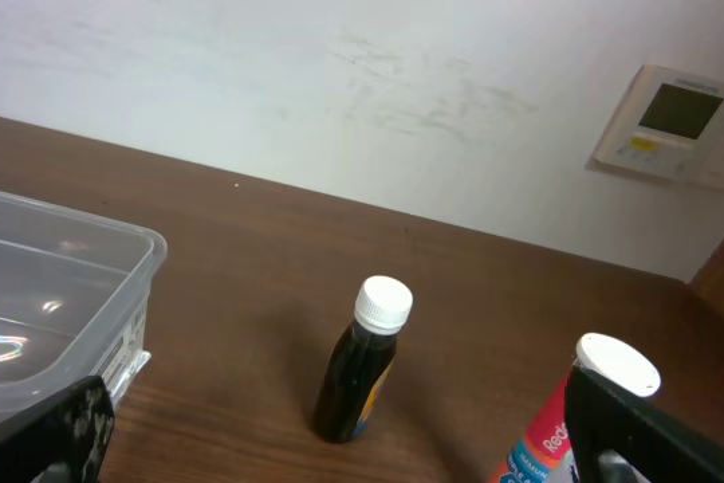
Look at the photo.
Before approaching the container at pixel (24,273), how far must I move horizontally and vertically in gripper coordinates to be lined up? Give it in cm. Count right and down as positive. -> (-20.1, 7.1)
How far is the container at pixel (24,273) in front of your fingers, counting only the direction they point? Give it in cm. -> 18.3
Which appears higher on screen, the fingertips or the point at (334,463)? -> the fingertips
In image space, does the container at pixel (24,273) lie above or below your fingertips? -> above
